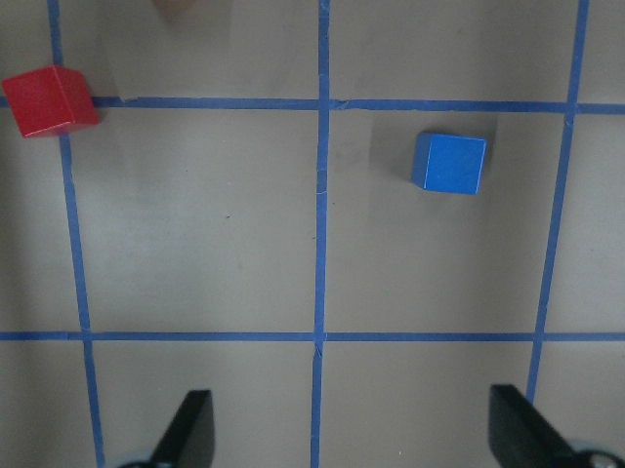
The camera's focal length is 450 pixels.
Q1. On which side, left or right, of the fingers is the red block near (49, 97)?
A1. left

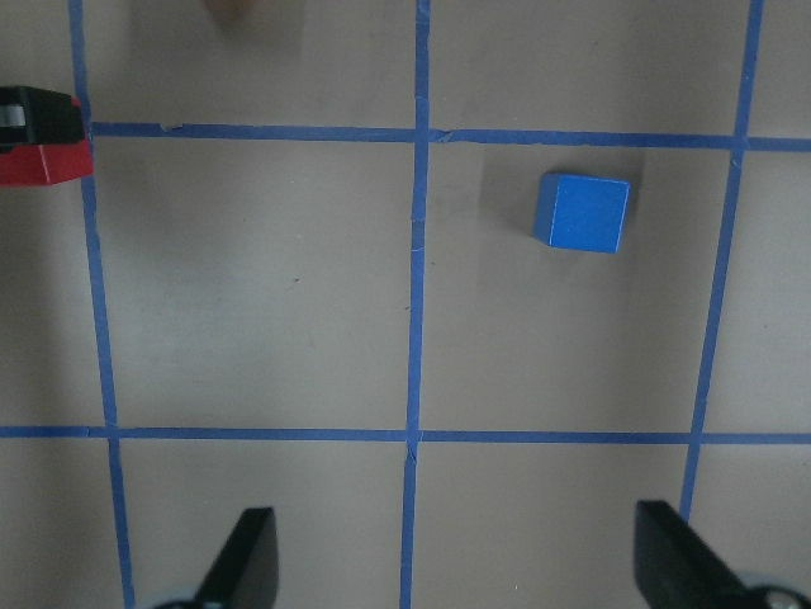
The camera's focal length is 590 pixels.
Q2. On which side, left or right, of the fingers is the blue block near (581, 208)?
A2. right

